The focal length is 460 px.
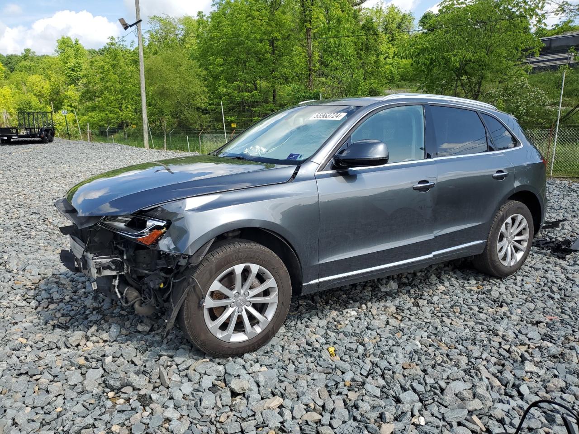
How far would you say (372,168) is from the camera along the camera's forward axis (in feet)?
12.4

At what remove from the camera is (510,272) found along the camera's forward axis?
16.1ft

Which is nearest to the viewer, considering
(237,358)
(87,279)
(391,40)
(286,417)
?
(286,417)

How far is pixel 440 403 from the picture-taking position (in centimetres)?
287

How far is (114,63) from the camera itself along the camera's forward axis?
47938mm

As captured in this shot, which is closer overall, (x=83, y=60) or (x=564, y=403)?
(x=564, y=403)

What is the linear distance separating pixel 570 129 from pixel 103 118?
46163mm

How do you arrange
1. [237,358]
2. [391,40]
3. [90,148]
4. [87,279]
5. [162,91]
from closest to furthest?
[237,358], [87,279], [90,148], [162,91], [391,40]

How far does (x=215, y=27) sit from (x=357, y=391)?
1517 inches

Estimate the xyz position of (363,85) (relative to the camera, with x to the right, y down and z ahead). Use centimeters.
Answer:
(434, -771, 2697)

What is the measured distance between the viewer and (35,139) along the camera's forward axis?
29109 mm

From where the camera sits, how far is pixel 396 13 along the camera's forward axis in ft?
215

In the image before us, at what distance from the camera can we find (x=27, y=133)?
92.4ft

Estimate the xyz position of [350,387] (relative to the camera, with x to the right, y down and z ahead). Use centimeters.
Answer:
(40, 112, 303)

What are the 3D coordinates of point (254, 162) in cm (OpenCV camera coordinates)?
(-29, -45, 379)

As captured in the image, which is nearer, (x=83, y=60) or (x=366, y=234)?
(x=366, y=234)

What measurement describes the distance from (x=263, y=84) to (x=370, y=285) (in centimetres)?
3358

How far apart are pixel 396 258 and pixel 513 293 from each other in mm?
1513

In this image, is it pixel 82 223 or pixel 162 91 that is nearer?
pixel 82 223

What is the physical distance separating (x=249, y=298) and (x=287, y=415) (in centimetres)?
85

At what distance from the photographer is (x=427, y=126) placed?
421 cm

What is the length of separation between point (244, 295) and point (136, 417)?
1009 mm

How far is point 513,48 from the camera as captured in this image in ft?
62.5
